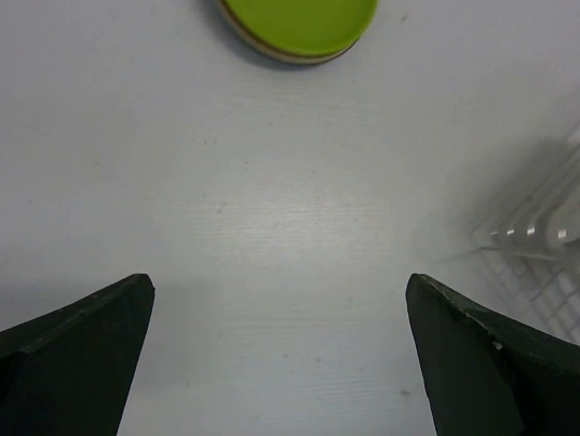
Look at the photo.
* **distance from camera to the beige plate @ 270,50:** 35 cm
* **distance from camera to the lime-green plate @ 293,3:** 36 cm
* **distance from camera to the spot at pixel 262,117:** 37 cm
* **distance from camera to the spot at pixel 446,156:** 43 cm
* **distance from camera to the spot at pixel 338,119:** 39 cm
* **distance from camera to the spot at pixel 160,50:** 35 cm
